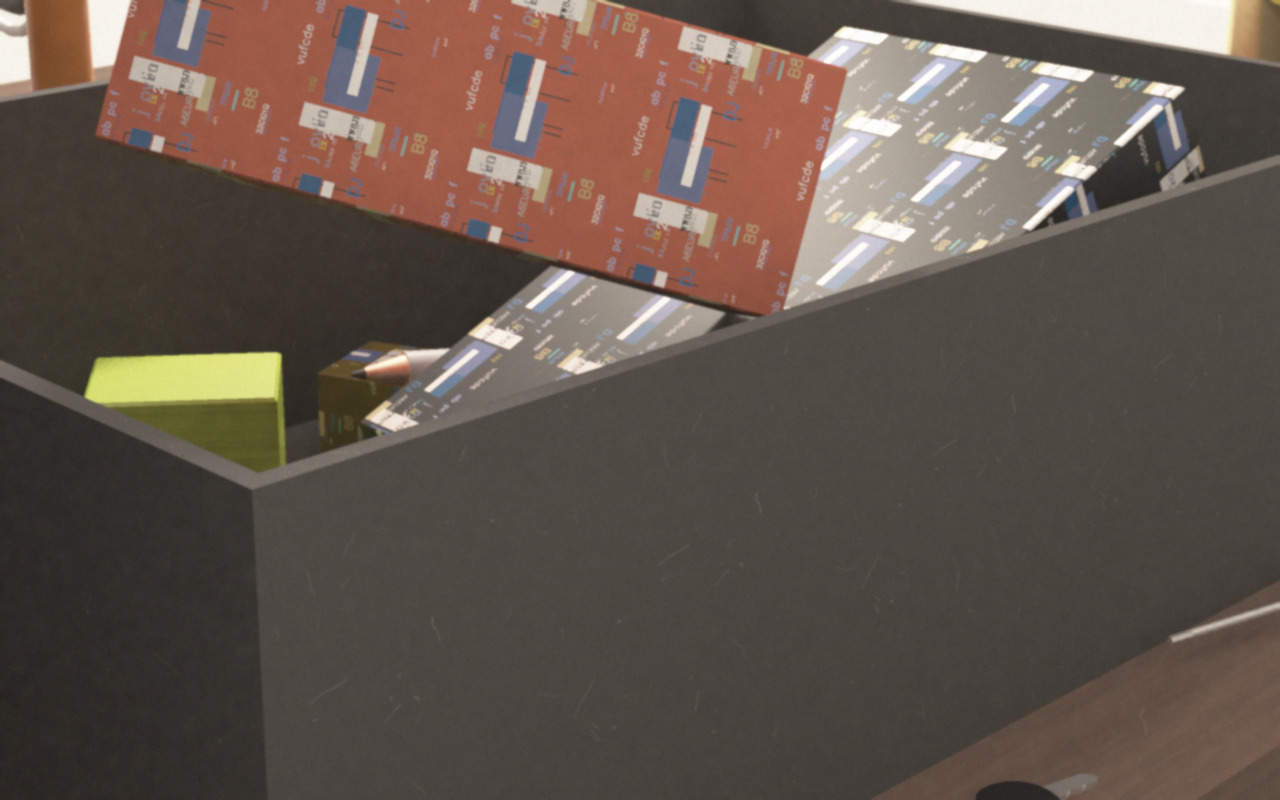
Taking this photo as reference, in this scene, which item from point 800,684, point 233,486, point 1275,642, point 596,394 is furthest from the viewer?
point 1275,642

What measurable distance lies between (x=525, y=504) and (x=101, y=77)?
4.061 feet

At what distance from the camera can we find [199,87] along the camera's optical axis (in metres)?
0.727

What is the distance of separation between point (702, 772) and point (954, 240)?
0.272m

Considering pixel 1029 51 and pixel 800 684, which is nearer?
pixel 800 684

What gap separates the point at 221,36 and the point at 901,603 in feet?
0.891

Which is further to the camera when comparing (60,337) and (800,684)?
(60,337)

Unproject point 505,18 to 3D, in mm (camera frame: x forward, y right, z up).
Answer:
(732, -41, 116)

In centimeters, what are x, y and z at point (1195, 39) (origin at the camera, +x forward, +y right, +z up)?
(544.7, 125.9, 81.7)

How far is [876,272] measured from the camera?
0.888 m

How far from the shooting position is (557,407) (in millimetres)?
616

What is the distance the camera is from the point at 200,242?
3.310ft

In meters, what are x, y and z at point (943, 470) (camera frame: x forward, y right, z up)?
(0.746, 0.094, -0.022)

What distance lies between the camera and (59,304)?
0.967 metres

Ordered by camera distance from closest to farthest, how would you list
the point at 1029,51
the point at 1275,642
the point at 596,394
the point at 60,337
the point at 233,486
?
the point at 233,486
the point at 596,394
the point at 1275,642
the point at 60,337
the point at 1029,51

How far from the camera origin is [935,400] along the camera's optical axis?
2.409 ft

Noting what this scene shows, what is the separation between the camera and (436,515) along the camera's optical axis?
0.595 meters

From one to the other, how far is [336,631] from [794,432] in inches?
6.55

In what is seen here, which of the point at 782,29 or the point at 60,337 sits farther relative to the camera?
the point at 782,29

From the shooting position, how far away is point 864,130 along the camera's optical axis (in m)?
0.972

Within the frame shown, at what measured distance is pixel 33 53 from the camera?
1.074m

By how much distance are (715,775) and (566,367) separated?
0.244 m

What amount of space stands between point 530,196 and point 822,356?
0.359 ft
